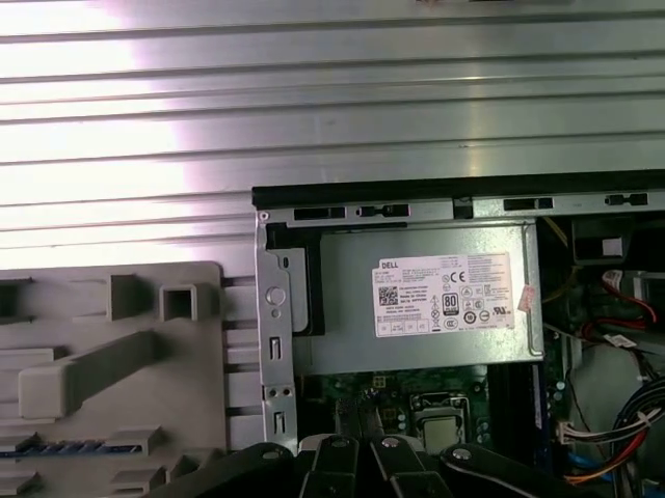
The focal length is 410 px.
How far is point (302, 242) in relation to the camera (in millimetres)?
214

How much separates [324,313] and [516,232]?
115 millimetres

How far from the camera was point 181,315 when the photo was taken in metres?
0.360

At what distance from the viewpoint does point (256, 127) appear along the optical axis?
15.16 inches

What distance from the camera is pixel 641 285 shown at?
12.68 inches

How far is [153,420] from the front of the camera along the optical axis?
36.8 cm

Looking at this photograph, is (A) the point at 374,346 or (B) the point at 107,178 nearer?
(A) the point at 374,346

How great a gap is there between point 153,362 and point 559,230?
1.157 feet

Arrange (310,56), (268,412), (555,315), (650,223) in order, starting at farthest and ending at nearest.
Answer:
(310,56) → (555,315) → (650,223) → (268,412)

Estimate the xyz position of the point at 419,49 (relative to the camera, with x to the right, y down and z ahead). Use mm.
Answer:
(85, -197, 392)

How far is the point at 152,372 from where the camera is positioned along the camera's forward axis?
0.369m

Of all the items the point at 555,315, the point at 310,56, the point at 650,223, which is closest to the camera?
the point at 650,223

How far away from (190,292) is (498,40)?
37.2 cm

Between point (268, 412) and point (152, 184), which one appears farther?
point (152, 184)

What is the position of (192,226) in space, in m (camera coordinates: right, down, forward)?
(-0.128, -0.026, 0.380)

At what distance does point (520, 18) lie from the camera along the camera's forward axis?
15.51 inches

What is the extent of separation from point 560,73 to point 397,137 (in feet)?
0.564

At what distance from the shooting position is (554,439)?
0.350 m

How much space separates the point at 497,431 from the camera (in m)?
0.363

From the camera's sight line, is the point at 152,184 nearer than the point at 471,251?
No

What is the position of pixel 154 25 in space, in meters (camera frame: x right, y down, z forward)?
(-0.168, -0.218, 0.387)

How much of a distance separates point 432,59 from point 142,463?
0.460 m

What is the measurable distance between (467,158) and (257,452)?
350 mm
